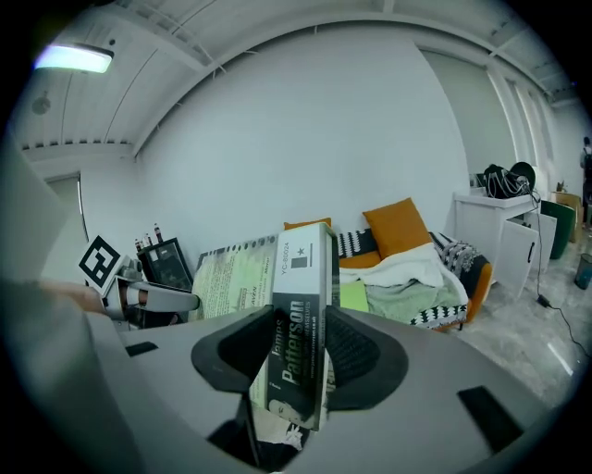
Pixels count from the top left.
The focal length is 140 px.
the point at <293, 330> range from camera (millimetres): 102
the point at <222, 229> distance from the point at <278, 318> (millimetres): 1527
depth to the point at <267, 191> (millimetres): 1160
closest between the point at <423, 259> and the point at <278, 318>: point at <278, 318>
